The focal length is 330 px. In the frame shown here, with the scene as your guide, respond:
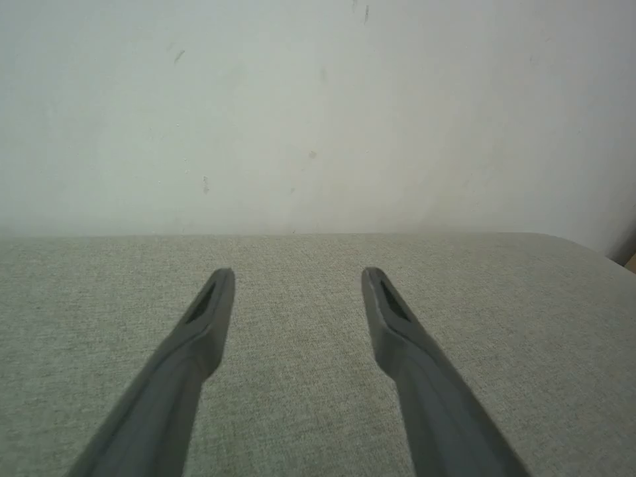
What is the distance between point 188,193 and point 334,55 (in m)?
0.216

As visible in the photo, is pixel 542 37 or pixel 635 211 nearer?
pixel 542 37

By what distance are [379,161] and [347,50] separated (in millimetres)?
139

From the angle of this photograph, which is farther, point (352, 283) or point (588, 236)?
point (588, 236)

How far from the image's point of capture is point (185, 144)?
329 millimetres

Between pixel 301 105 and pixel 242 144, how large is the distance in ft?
0.252

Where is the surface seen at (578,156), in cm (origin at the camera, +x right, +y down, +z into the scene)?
(44.6, -14.2, 55.1)

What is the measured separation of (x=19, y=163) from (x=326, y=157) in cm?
31.0

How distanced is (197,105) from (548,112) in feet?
1.625

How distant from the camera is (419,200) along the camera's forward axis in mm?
480

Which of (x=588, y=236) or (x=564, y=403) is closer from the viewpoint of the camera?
(x=564, y=403)

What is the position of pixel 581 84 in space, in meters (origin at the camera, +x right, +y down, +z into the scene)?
(0.390, -0.228, 0.468)

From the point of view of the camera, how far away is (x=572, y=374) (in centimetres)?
18.6

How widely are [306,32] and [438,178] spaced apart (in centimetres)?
27.0

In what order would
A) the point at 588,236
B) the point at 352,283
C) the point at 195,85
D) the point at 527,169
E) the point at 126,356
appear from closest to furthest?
the point at 126,356 < the point at 352,283 < the point at 195,85 < the point at 527,169 < the point at 588,236

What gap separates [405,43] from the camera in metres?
0.351

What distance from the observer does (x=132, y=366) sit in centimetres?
14.5

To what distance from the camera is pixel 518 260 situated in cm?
30.6

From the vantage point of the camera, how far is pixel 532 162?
522 mm

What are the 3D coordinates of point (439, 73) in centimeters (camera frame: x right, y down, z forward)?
(14.5, -19.7, 38.4)

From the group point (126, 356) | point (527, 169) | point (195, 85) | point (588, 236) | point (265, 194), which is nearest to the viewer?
point (126, 356)

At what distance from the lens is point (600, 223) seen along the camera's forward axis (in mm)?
685

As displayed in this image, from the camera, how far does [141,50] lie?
27.4 centimetres
